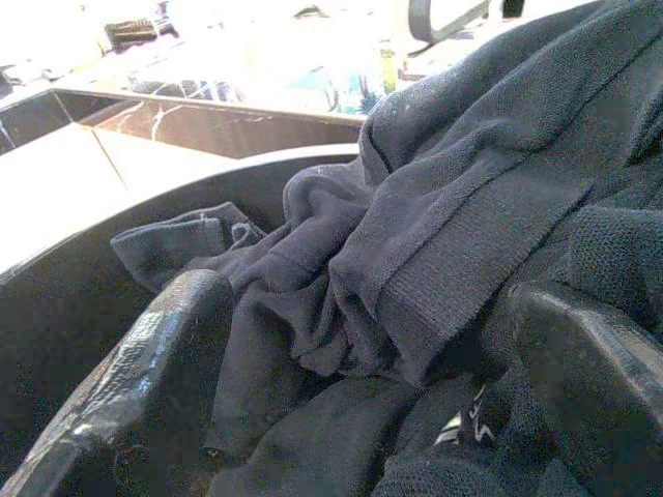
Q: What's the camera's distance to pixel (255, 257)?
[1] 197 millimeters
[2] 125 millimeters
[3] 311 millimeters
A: [1]
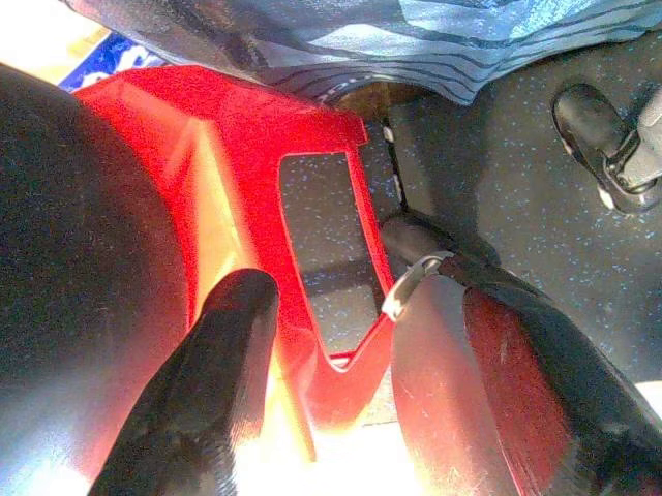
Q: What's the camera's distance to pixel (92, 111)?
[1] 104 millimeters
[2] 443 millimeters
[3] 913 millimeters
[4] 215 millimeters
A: [4]
